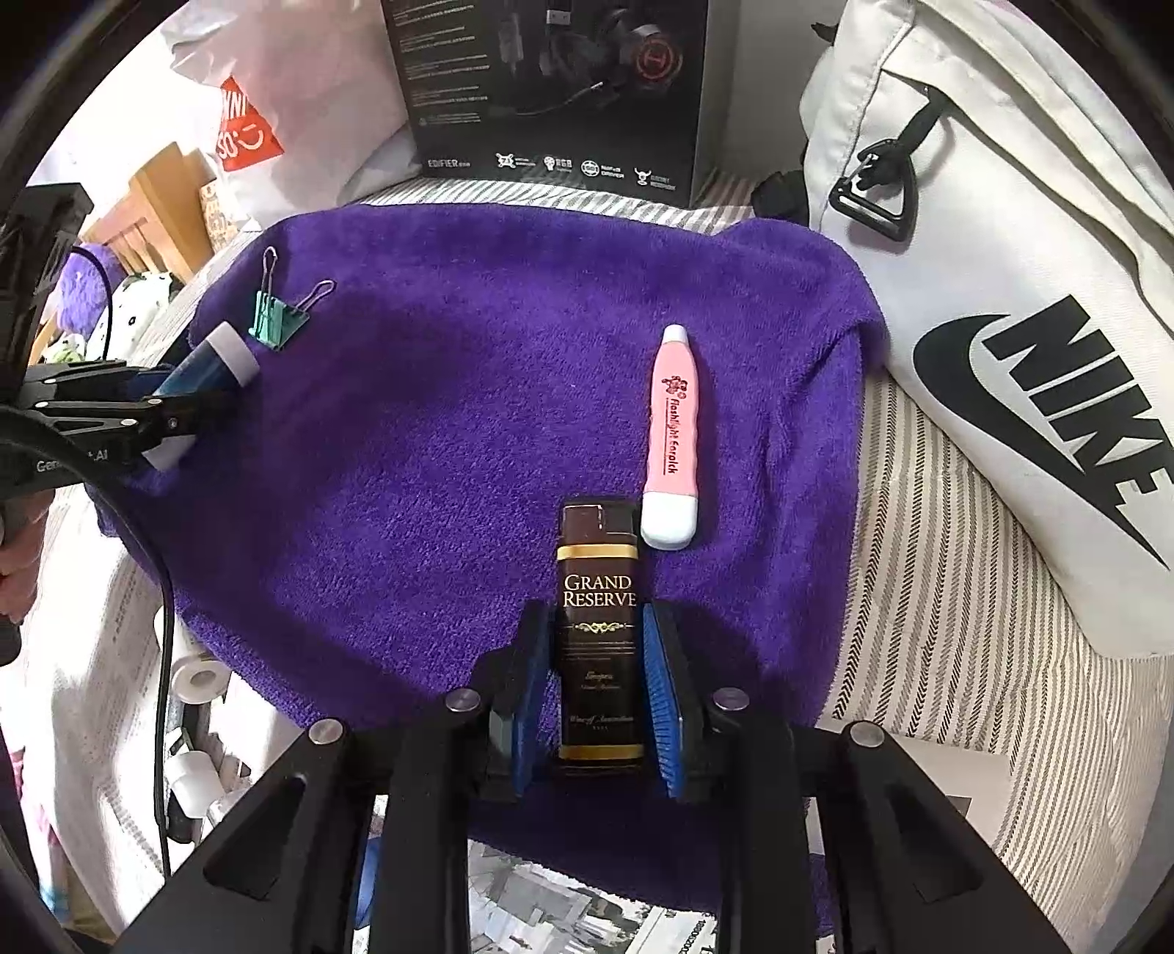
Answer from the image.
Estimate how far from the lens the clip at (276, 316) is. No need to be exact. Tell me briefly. Estimated at 18cm.
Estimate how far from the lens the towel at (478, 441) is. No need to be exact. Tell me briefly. Estimated at 15cm.
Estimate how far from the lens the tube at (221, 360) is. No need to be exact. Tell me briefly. Estimated at 15cm.
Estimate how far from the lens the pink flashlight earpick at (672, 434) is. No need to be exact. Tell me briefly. Estimated at 14cm.
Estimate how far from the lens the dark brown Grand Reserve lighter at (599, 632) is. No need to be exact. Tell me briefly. Estimated at 12cm.
